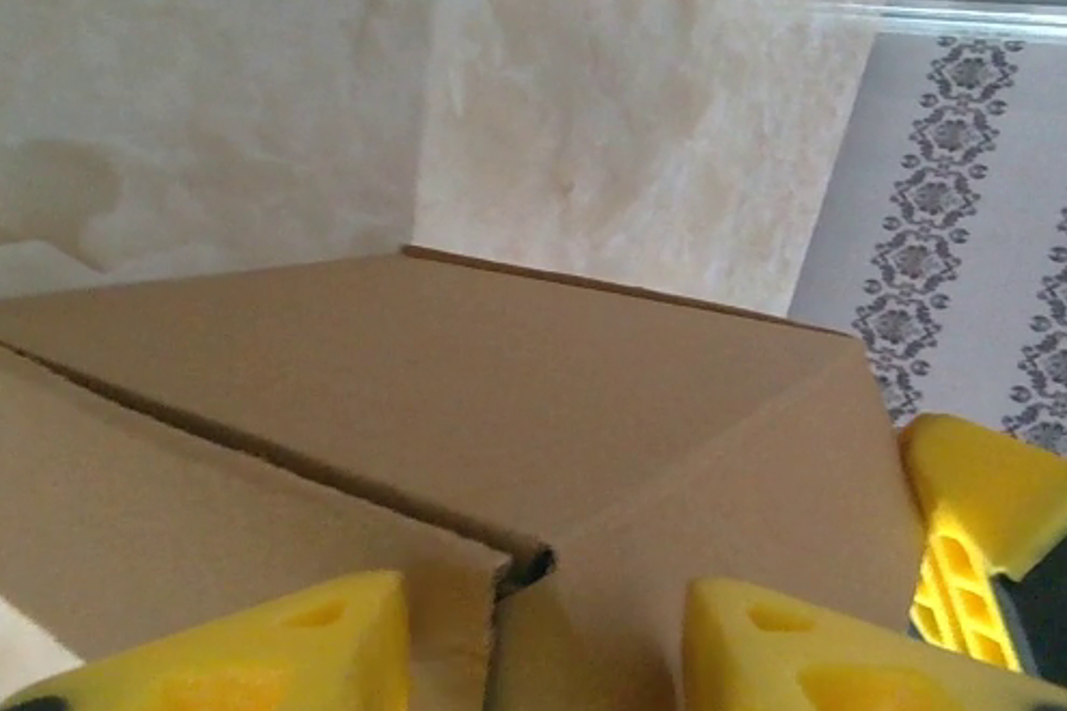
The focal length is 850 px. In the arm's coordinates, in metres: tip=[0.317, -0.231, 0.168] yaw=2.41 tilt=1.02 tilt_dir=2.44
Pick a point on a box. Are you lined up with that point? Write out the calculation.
Box: pixel (151, 457)
Going straight down, the gripper lands at: (273, 486)
Gap right in the picture ≈ -0.004 m
Gap up in the picture ≈ -0.001 m
Picture right, in the arm's axes = (cos(yaw), sin(yaw)) = (cos(2.41), sin(2.41)) = (-0.744, 0.668)
Picture up, in the arm's axes = (-sin(yaw), cos(yaw)) = (-0.668, -0.744)
Move = gap right * picture right + gap up * picture up = -0.004 * (-0.744, 0.668) + (-0.001) * (-0.668, -0.744) = (0.004, -0.002) m
Goal = tip + move = (0.317, -0.231) + (0.004, -0.002) = (0.321, -0.233) m
Length of the move = sqrt(0.004^2 + (-0.002)^2) = 0.004 m
Lined up (within 0.02 m)? 0.004 < 0.02, so yes
